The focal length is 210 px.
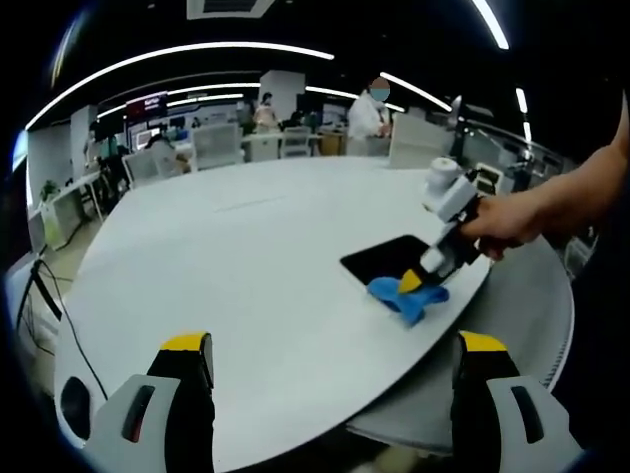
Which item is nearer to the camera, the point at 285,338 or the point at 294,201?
the point at 285,338

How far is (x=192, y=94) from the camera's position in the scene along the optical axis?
3.964m

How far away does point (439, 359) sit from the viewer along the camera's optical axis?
0.215m

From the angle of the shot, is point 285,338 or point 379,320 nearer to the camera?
point 285,338

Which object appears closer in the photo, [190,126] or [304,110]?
[304,110]

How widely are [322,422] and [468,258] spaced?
0.877 feet

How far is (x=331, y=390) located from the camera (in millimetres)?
191

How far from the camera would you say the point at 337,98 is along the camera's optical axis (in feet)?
16.280

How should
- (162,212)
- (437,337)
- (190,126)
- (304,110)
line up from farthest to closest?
1. (190,126)
2. (304,110)
3. (162,212)
4. (437,337)

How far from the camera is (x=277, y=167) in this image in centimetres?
106.7

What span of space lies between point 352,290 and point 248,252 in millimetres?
218

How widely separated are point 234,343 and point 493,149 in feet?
20.749

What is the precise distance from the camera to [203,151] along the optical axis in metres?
1.717

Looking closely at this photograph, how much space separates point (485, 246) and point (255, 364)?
1.088 ft

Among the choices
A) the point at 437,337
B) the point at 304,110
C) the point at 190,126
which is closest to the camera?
the point at 437,337

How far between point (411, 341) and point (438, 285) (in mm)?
96

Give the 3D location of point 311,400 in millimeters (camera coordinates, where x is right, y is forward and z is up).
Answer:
(-7, 180, -178)

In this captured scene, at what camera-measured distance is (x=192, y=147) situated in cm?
163.7

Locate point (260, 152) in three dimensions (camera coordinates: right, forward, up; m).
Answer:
(-0.867, 3.083, 1.318)

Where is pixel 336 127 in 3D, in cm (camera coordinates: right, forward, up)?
(51.7, 489.1, 278.2)

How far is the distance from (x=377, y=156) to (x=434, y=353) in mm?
1816

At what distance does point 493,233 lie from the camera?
0.190 metres

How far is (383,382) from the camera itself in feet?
0.645
